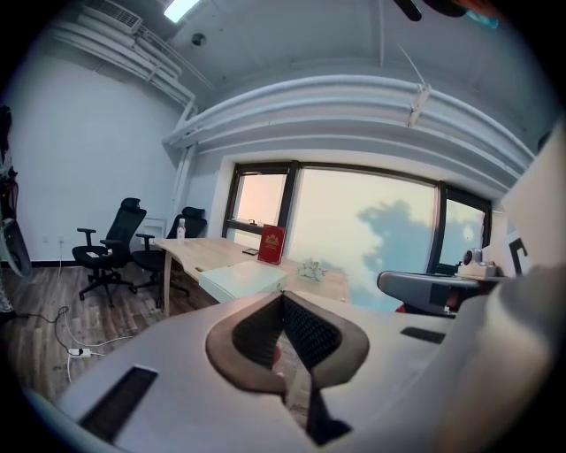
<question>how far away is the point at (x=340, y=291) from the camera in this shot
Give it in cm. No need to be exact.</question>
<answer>66 centimetres from the camera.</answer>
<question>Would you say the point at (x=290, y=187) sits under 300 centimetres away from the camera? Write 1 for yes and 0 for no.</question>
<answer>1</answer>
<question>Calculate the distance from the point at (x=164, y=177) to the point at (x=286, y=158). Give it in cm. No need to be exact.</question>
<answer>205 centimetres or so.</answer>
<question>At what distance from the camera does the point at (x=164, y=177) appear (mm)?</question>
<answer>About 1757 millimetres.</answer>
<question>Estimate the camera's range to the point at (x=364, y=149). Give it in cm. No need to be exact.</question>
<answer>Its depth is about 98 centimetres.</answer>
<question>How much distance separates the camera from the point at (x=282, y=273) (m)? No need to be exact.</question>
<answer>It's roughly 0.62 metres from the lens.</answer>
